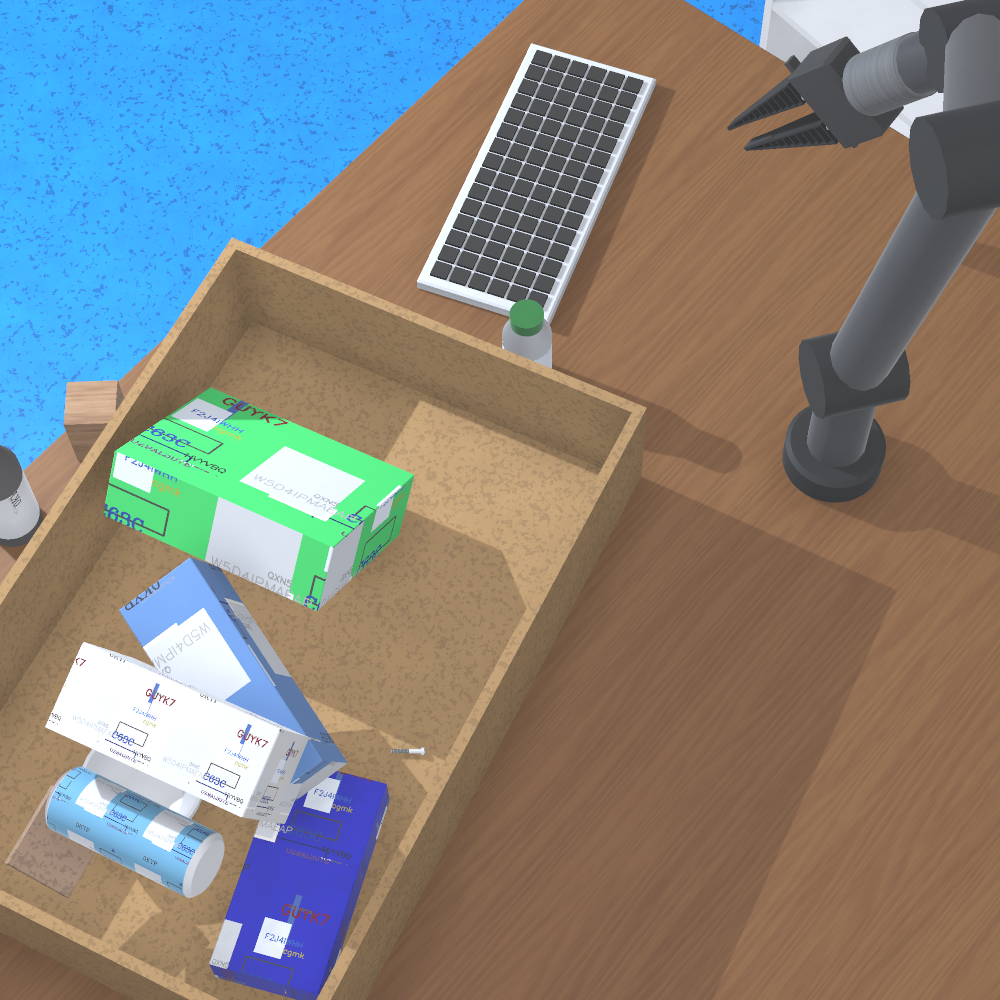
(1) How far back from the lens is the point at [169, 313]?
Solution: The camera is 3.08 m from the point at [169, 313].
(2) the depth at the point at [647, 476]?
Solution: Depth: 1.88 m.
(3) Which is at less depth: the can near [134, 831] or the block near [89, 412]?
Solution: the can
(4) What is the depth value of the box near [258, 496]?
Solution: Somewhere near 1.73 m.
(5) In this picture, how far from the camera is the point at [103, 872]?
Solution: It's roughly 1.72 m from the lens.
(6) The keyboard near [537, 183] is how far from the camera?
Solution: The keyboard near [537, 183] sits about 2.02 m away.
(7) I need to know which of the point at [55, 419] and the point at [522, 595] is farther from the camera.
Solution: The point at [55, 419] is more distant.
